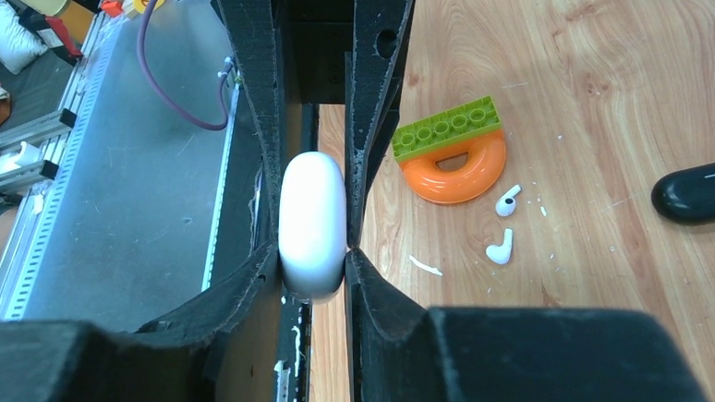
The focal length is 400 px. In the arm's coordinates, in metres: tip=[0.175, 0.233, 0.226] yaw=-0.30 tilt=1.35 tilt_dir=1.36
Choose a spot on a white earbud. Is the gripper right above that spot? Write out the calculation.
White earbud: pixel (498, 252)
Going straight down, the gripper lands at: (313, 252)
Offset right in the image ≈ 0.068 m
Offset up in the image ≈ 0.055 m
Image right, in the arm's axes = (cos(yaw), sin(yaw)) = (cos(-0.30), sin(-0.30)) = (0.955, -0.296)
Image up, in the arm's axes = (-sin(yaw), cos(yaw)) = (0.296, 0.955)
Move = offset right × image right + offset up × image up = 0.068 × (0.955, -0.296) + 0.055 × (0.296, 0.955) = (0.081, 0.032) m
Goal = tip + move = (0.175, 0.233) + (0.081, 0.032) = (0.256, 0.265) m
Distance to move = √(0.081² + 0.032²) = 0.087 m
Lined up (within 0.02 m)? 0.087 ≥ 0.02, so no
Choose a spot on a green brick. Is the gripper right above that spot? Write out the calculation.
Green brick: pixel (467, 121)
Going straight down, the gripper lands at: (313, 252)
Offset right in the image ≈ 0.064 m
Offset up in the image ≈ 0.174 m
Image right, in the arm's axes = (cos(yaw), sin(yaw)) = (cos(-0.30), sin(-0.30)) = (0.955, -0.296)
Image up, in the arm's axes = (-sin(yaw), cos(yaw)) = (0.296, 0.955)
Move = offset right × image right + offset up × image up = 0.064 × (0.955, -0.296) + 0.174 × (0.296, 0.955) = (0.113, 0.147) m
Goal = tip + move = (0.175, 0.233) + (0.113, 0.147) = (0.288, 0.380) m
Distance to move = √(0.113² + 0.147²) = 0.185 m
Lined up (within 0.02 m)? 0.185 ≥ 0.02, so no
